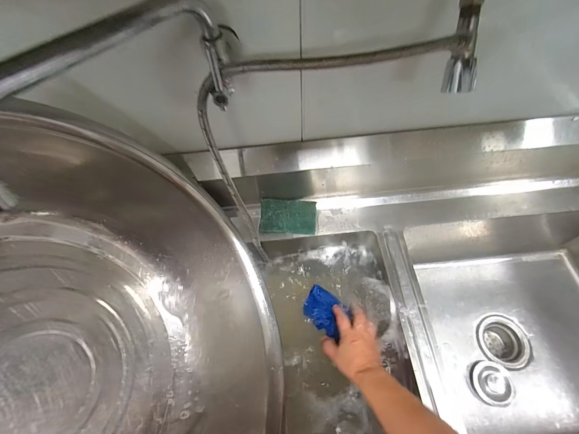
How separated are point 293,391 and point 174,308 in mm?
273

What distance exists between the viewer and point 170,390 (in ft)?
1.66

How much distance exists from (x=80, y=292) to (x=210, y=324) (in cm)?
22.3

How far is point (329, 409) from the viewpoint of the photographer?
1.638ft

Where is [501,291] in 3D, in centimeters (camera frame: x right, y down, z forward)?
(53.3, 18.7, 72.2)

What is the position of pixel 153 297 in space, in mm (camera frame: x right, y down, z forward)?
(-259, 153, 549)

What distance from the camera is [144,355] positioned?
19.41 inches

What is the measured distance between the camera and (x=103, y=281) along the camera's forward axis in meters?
0.49

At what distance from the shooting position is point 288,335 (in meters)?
0.60

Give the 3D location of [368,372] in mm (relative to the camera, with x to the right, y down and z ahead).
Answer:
(123, 241, 444)

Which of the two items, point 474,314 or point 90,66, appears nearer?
point 90,66

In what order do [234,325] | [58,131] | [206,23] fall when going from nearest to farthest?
[206,23], [58,131], [234,325]

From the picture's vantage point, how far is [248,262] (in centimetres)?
56.1

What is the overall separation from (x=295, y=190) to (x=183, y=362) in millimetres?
409

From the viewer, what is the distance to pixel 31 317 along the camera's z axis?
1.282 ft

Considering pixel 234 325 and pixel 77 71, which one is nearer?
pixel 77 71

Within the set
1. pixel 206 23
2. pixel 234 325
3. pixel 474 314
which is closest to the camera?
pixel 206 23

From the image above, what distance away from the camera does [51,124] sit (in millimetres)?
348

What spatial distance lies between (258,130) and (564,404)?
2.745 feet

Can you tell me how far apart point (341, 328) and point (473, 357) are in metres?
0.36

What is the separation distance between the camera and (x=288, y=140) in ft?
1.71

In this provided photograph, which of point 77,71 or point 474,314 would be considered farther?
point 474,314

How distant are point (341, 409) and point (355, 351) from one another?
0.10m
